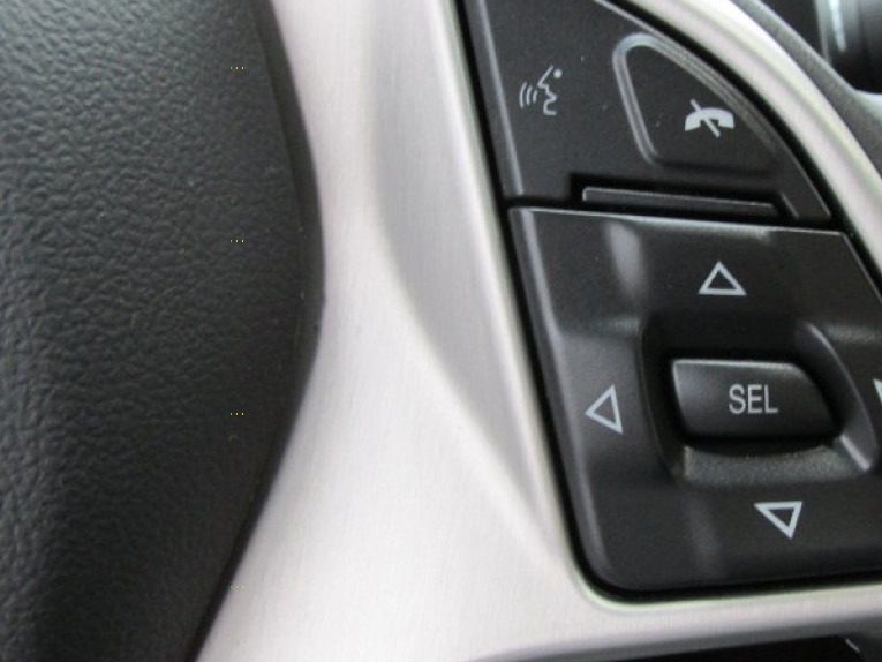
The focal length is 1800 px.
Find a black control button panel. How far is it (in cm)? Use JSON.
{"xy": [696, 311], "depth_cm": 17.7}
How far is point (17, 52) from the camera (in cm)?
16.1
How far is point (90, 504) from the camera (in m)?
0.16
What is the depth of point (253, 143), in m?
0.18
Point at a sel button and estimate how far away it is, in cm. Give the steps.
Location: (748, 400)
Opposite edges: (673, 388), (831, 415)
Size in pixels = sqrt((831 - 673)**2 + (415 - 388)**2) = 160 px
Actual size ~ 1.6 cm
Depth = focal length * actual size / size in pixels = 1800 * 1.6 / 160 = 18.0 cm
